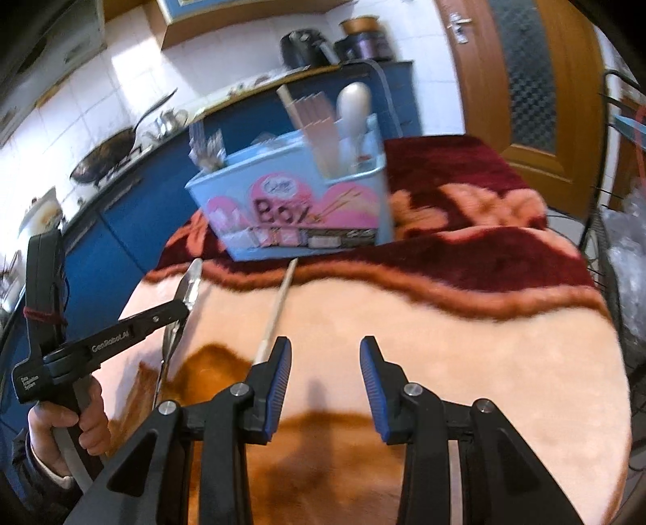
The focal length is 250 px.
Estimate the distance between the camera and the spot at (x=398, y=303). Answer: Its depth is about 6.6 in.
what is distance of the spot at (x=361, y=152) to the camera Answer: Estimated at 8.2 in.
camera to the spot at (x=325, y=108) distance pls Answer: Approximately 5.3 in.
